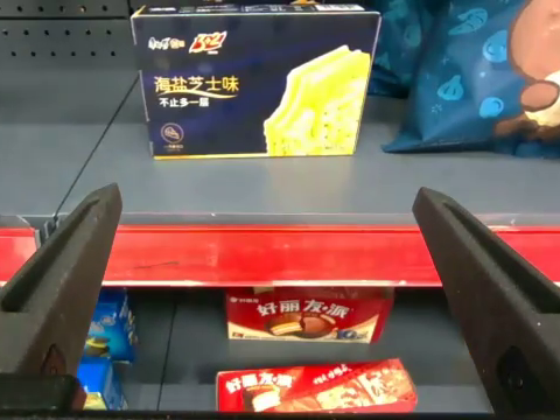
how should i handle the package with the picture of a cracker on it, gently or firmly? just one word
gently
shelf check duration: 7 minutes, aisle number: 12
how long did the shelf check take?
the shelf check took 7 minutes.
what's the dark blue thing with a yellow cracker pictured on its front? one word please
box
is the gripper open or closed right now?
the gripper is open.
Looking at this photo, is the spot at (x=273, y=326) farther from the camera than the red price rail at pixel (x=245, y=254)?
Yes
